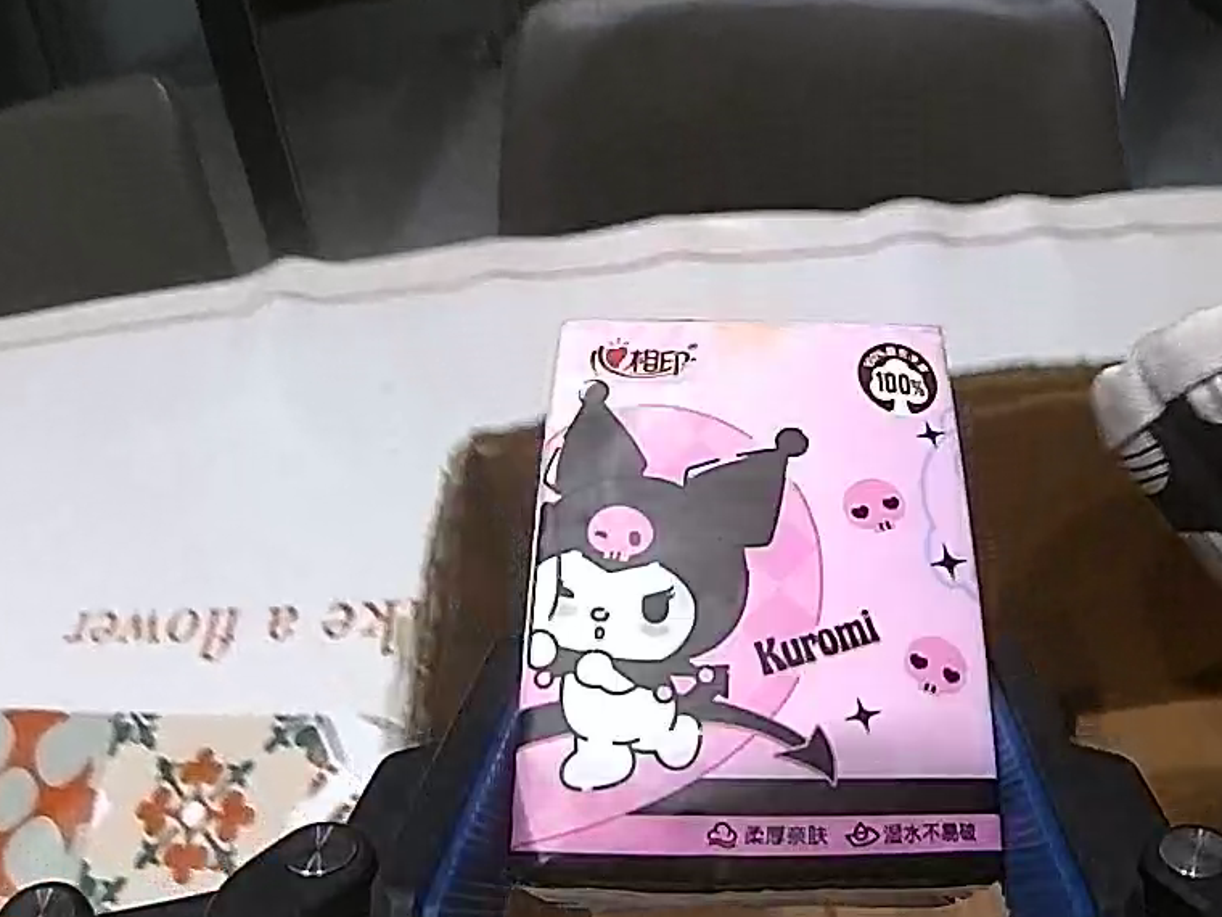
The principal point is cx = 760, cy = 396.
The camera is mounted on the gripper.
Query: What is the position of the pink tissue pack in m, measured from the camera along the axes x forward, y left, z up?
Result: 0.099, 0.000, -0.028
